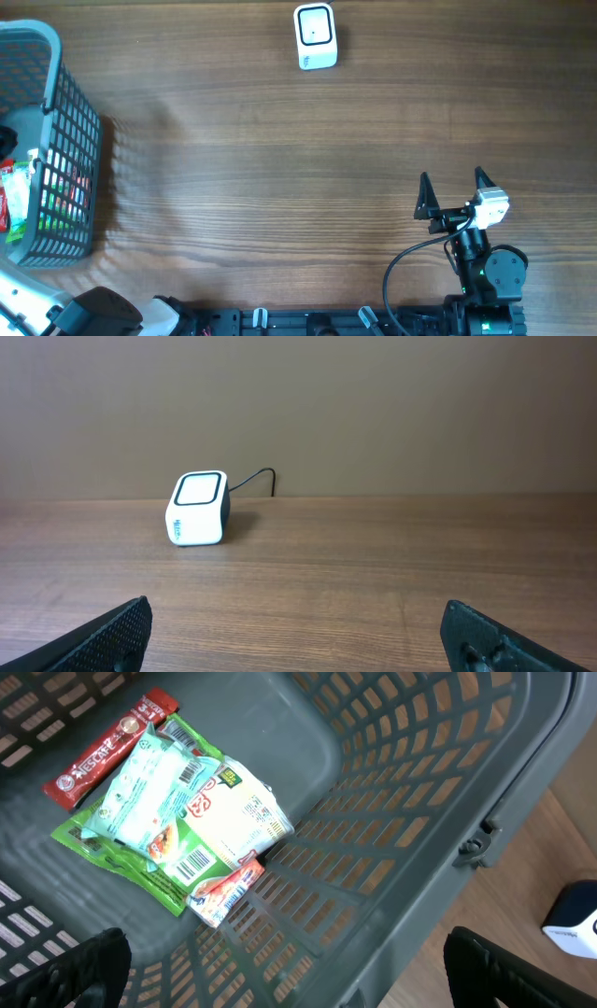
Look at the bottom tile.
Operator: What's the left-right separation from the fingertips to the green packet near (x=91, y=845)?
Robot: Left 18.9 centimeters
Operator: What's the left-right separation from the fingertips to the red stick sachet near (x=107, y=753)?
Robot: Left 18.1 centimeters
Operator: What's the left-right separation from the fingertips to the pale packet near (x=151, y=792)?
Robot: Left 12.8 centimeters
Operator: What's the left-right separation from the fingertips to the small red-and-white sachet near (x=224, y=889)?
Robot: Left 5.9 centimeters
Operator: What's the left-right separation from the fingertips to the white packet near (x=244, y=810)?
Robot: Left 3.6 centimeters
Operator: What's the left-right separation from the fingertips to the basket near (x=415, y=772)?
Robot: Right 10.1 centimeters
